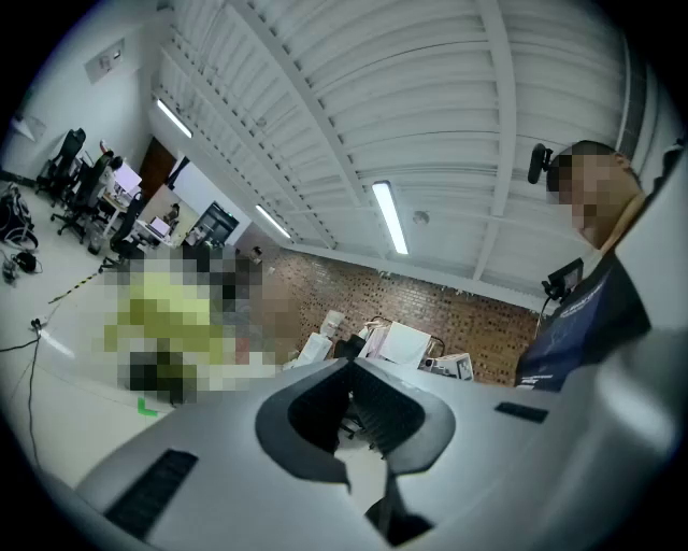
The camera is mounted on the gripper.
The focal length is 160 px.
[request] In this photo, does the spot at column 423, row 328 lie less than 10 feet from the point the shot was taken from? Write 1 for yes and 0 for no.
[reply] 1
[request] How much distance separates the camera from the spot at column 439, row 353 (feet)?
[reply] 6.6 feet
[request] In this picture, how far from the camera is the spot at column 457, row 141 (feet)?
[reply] 3.6 feet
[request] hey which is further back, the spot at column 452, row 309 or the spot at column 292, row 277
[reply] the spot at column 292, row 277
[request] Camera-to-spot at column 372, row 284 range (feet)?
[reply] 10.3 feet
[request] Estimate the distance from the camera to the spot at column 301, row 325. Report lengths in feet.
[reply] 11.0 feet
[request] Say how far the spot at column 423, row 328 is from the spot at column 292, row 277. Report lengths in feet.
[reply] 11.3 feet
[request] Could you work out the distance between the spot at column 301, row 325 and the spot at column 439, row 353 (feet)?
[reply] 8.7 feet
